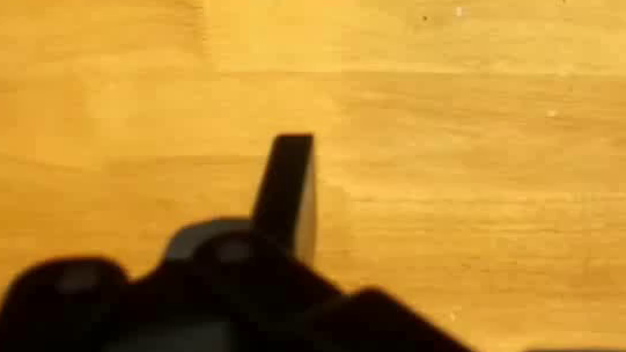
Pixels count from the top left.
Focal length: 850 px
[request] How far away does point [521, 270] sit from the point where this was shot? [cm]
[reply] 53.4cm
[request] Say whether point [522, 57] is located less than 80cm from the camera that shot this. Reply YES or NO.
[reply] YES
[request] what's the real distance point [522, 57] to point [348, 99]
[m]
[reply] 0.106m
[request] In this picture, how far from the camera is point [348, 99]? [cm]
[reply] 50.4cm
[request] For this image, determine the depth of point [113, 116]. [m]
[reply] 0.545m
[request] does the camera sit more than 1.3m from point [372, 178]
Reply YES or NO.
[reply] NO
